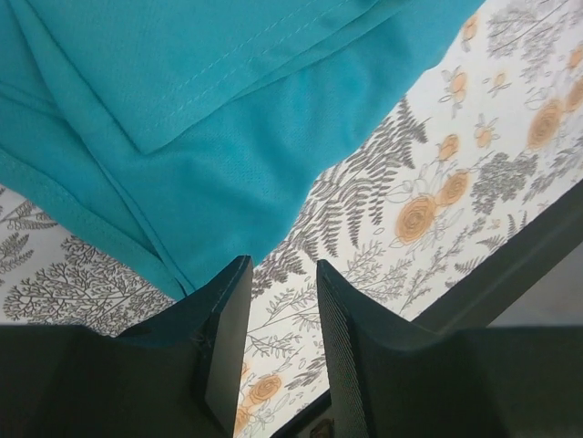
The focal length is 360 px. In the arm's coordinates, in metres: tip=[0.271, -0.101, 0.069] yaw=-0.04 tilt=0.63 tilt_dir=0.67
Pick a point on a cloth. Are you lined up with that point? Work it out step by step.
Cloth: pixel (175, 131)
Where the gripper would land if lowered vertically: (243, 224)
Error right in the image ≈ -0.028 m
Error up in the image ≈ 0.050 m
Image right, in the arm's axes = (cos(yaw), sin(yaw)) = (cos(-0.04), sin(-0.04)) = (0.999, -0.040)
Image up, in the arm's axes = (-sin(yaw), cos(yaw)) = (0.040, 0.999)
Move = error right × image right + error up × image up = -0.028 × (0.999, -0.040) + 0.050 × (0.040, 0.999) = (-0.026, 0.051) m
New position = tip + move = (0.271, -0.101) + (-0.026, 0.051) = (0.245, -0.050) m
Distance to move = √((-0.026)² + 0.051²) = 0.057 m
Lined up (within 0.02 m)? 0.057 ≥ 0.02, so no
